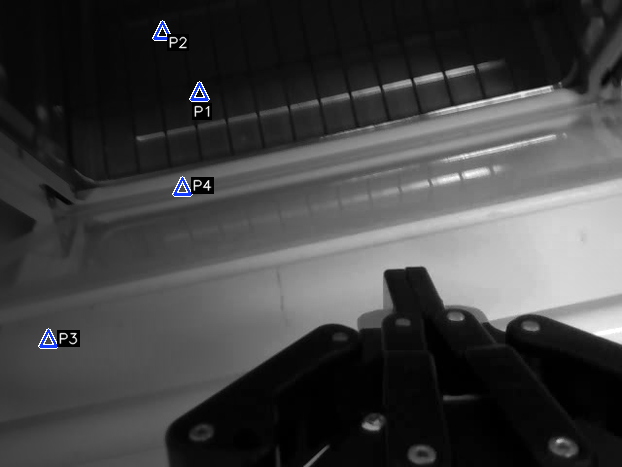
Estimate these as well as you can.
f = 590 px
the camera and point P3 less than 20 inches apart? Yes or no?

Yes.

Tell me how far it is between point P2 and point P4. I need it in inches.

5.6 inches.

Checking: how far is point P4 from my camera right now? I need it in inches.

17.6 inches.

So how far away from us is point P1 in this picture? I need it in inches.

18.6 inches.

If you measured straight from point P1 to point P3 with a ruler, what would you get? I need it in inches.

8.6 inches.

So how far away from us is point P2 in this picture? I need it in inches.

19.3 inches.

